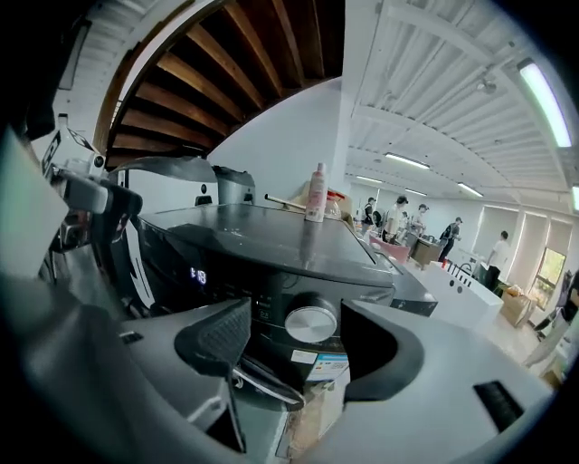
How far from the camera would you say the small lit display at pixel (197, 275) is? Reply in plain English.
The camera is 18.8 cm from the small lit display at pixel (197, 275).

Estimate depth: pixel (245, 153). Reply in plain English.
153.3 cm, roughly.

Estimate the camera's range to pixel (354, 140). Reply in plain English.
Approximately 292.2 cm.

